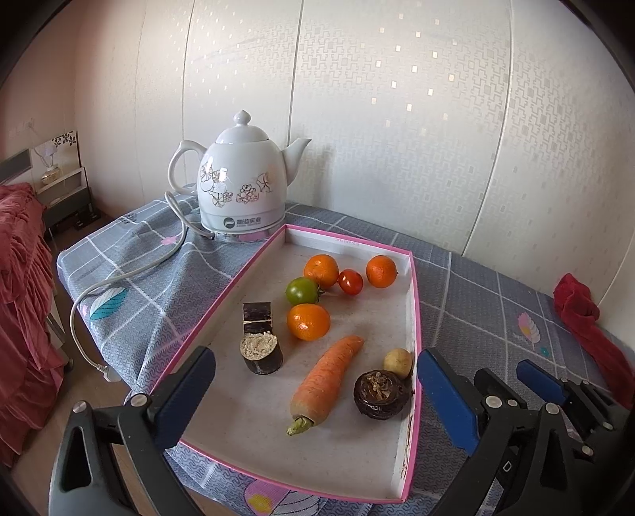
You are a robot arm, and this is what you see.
camera frame: the location of the carrot at (314,398) relative to the orange fruit at (307,321), as left/right, up/down, forward/back distances? I need it in cm.
Right by 0.6 centimetres, down by 4.3 centimetres and back by 6.1 centimetres.
To place the white teapot at the red tomato at (351,282), which direction across the image would it travel, left or right?
Right.
So to get the orange fruit at (307,321) to the pink-edged tray at (353,457), are we moving it closer to the camera or farther from the camera?
Closer.
The direction from the orange fruit at (307,321) to the white teapot in the image: down or up?
Up.
